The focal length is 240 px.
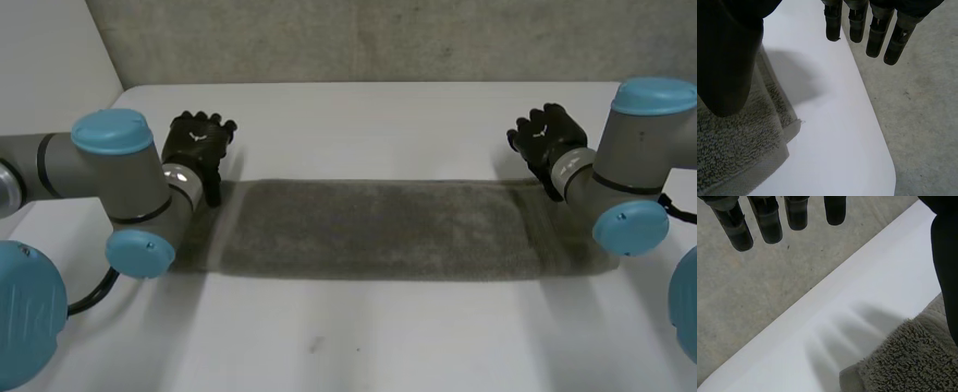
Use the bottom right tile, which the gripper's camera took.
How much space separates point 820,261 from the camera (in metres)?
0.53

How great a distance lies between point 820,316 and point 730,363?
0.818 feet

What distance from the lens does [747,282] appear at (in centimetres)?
50.5

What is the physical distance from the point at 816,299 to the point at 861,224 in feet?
0.71

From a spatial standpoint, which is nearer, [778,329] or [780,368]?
[780,368]

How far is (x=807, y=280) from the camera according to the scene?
0.53m

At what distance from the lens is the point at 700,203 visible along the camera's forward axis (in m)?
0.46

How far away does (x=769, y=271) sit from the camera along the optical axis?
51.1cm

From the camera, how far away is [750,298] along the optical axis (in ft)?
1.68

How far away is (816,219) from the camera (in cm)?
51.5

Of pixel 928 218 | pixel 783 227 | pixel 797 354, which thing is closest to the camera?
pixel 797 354

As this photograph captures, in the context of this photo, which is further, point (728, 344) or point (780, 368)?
point (728, 344)

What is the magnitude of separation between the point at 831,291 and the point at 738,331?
0.789 ft

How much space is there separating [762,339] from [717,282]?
0.15m

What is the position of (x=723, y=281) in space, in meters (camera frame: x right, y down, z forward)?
(-0.209, -0.025, 0.494)

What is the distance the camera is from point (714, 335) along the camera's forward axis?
20.00 inches

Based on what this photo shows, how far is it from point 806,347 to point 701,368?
344mm

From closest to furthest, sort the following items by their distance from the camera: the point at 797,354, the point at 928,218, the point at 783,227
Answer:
the point at 797,354 < the point at 928,218 < the point at 783,227

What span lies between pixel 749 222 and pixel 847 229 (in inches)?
7.95

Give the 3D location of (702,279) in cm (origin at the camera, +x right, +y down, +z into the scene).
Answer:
(-24.5, -2.8, 48.5)

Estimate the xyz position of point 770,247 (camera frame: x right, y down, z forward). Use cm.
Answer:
(-11.7, -9.4, 50.3)

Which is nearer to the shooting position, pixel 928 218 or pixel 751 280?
pixel 928 218

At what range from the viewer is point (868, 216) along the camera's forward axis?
54.0 centimetres
